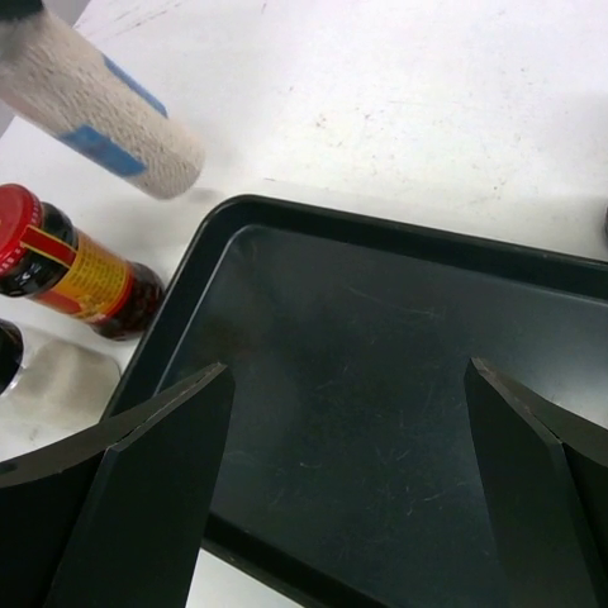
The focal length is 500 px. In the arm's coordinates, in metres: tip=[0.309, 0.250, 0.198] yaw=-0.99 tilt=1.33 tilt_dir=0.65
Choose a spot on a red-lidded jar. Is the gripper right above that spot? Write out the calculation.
Red-lidded jar: at (20, 246)
Going straight down, the gripper lands at: (447, 461)
Error right in the picture ≈ -0.221 m
Error up in the picture ≈ 0.116 m
Picture right, in the arm's axes = (cos(yaw), sin(yaw)) = (cos(-0.99), sin(-0.99)) = (0.549, -0.836)
Picture up, in the arm's axes = (-sin(yaw), cos(yaw)) = (0.836, 0.549)
Move = error right × picture right + error up × picture up = -0.221 × (0.549, -0.836) + 0.116 × (0.836, 0.549) = (-0.024, 0.248) m
New position = tip + move = (0.309, 0.250) + (-0.024, 0.248) = (0.285, 0.498) m
Length of the move = √((-0.024)² + 0.248²) = 0.249 m
Lined up (within 0.02 m)? 0.249 ≥ 0.02, so no
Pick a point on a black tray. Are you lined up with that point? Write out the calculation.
Black tray: at (346, 322)
Going straight down, the gripper lands at: (447, 461)
Error right in the picture ≈ -0.063 m
Error up in the picture ≈ 0.099 m
Picture right, in the arm's axes = (cos(yaw), sin(yaw)) = (cos(-0.99), sin(-0.99)) = (0.549, -0.836)
Picture up, in the arm's axes = (-sin(yaw), cos(yaw)) = (0.836, 0.549)
Move = error right × picture right + error up × picture up = -0.063 × (0.549, -0.836) + 0.099 × (0.836, 0.549) = (0.048, 0.107) m
New position = tip + move = (0.309, 0.250) + (0.048, 0.107) = (0.357, 0.357) m
Length of the move = √(0.048² + 0.107²) = 0.117 m
Lined up (within 0.02 m)? 0.117 ≥ 0.02, so no
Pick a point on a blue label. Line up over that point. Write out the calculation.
Blue label: at (85, 139)
Going straight down, the gripper lands at: (447, 461)
Error right in the picture ≈ -0.176 m
Error up in the picture ≈ 0.174 m
Picture right, in the arm's axes = (cos(yaw), sin(yaw)) = (cos(-0.99), sin(-0.99)) = (0.549, -0.836)
Picture up, in the arm's axes = (-sin(yaw), cos(yaw)) = (0.836, 0.549)
Move = error right × picture right + error up × picture up = -0.176 × (0.549, -0.836) + 0.174 × (0.836, 0.549) = (0.049, 0.243) m
New position = tip + move = (0.309, 0.250) + (0.049, 0.243) = (0.358, 0.493) m
Length of the move = √(0.049² + 0.243²) = 0.248 m
Lined up to begin with (within 0.02 m)? 0.248 ≥ 0.02, so no
